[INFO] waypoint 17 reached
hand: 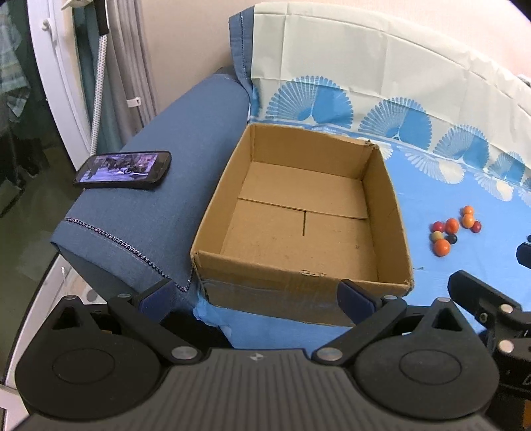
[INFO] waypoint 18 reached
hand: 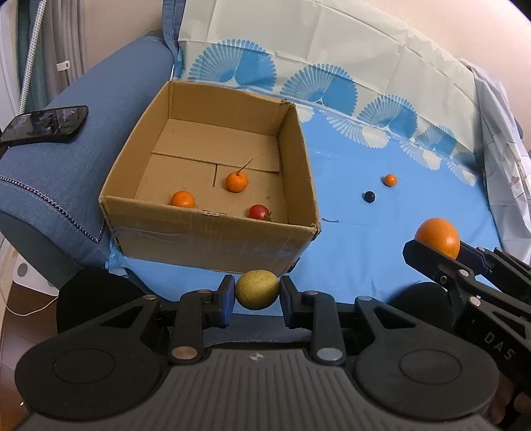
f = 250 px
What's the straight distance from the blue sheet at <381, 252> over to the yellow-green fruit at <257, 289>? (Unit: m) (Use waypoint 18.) It's about 0.430 m.
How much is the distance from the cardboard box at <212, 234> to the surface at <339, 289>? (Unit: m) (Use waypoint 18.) Around 0.244 m.
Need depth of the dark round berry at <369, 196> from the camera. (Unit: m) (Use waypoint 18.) About 0.546 m.
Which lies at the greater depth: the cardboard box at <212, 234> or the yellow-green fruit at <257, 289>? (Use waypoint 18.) My answer is the cardboard box.
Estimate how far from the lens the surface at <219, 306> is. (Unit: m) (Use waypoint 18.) 0.099 m from the camera.
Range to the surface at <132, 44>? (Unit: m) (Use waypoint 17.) Looks like 0.664 m.
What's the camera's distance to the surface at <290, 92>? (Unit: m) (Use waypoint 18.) It's 0.707 m away.
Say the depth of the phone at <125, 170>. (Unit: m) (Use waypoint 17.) 0.318 m, roughly.
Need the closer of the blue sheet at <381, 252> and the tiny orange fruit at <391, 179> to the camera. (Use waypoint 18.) The blue sheet, by the look of it.
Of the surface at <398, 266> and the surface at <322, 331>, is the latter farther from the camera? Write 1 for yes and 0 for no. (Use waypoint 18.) 0
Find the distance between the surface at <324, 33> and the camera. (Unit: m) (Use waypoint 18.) Approximately 0.569 m.
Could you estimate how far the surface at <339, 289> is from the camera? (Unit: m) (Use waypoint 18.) The camera is 0.403 m from the surface at <339, 289>.
